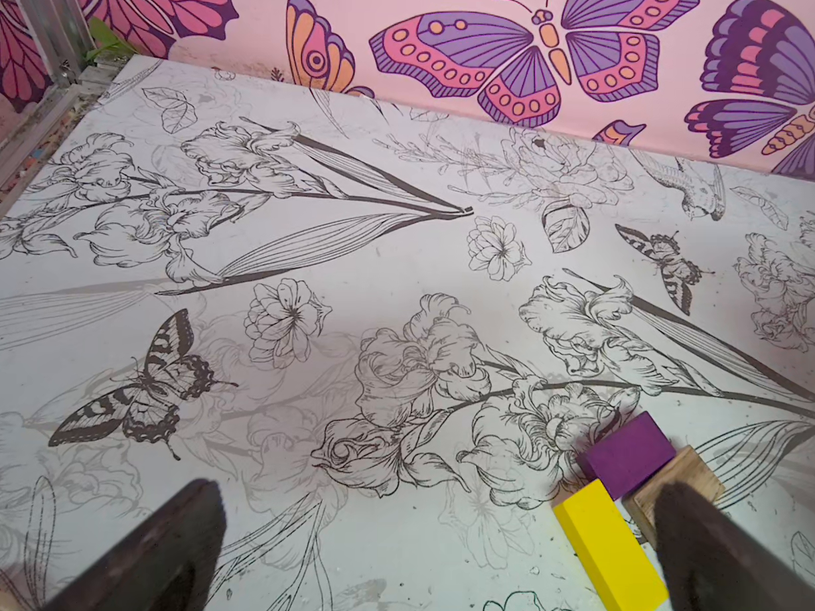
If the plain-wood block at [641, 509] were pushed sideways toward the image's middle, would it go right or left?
Left.
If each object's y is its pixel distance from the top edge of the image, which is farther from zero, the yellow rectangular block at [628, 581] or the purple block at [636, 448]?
The yellow rectangular block.
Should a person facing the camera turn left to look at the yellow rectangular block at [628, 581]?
Yes.
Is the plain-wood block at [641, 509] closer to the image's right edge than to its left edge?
Yes.
